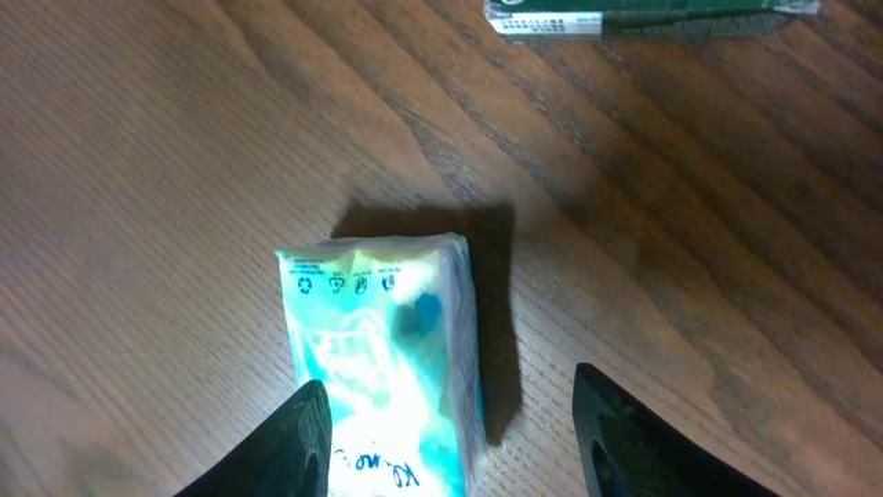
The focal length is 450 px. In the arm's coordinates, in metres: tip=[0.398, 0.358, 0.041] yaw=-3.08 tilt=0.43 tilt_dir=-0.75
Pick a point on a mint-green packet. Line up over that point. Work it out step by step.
Mint-green packet: at (378, 294)
Going straight down, the gripper lands at: (463, 369)
Gap right in the image ≈ -0.020 m
Gap up in the image ≈ 0.020 m
Image right, in the arm's axes = (cos(yaw), sin(yaw)) = (cos(-3.08), sin(-3.08)) = (-0.998, -0.062)
Image up, in the arm's axes = (-sin(yaw), cos(yaw)) = (0.062, -0.998)
Move = gap right · image right + gap up · image up = -0.020 · (-0.998, -0.062) + 0.020 · (0.062, -0.998) = (0.021, -0.019) m
New position = tip + move = (0.398, 0.358) + (0.021, -0.019) = (0.419, 0.339) m
Length of the move = √(0.021² + (-0.019)²) = 0.028 m
Already lined up (within 0.02 m)? 0.028 ≥ 0.02, so no
